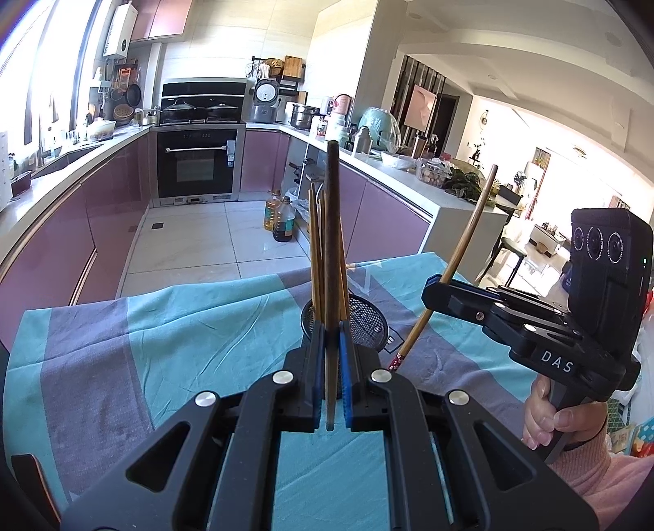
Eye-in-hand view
- Work out how far the point at (271, 354) is from the camera's viewpoint.
[A] 0.16 m
[B] 0.53 m
[C] 0.29 m
[D] 0.09 m
- C
- How much larger is the depth of the point at (233, 170) than that of the point at (353, 145)?
[A] 1.65 m
[B] 0.76 m
[C] 3.58 m
- B
- What is the depth value of the point at (182, 247)?
[A] 0.73 m
[B] 1.55 m
- B
- Can you tell me which is farther away, the point at (131, 238) or the point at (167, 172)?
[A] the point at (131, 238)
[B] the point at (167, 172)
- B
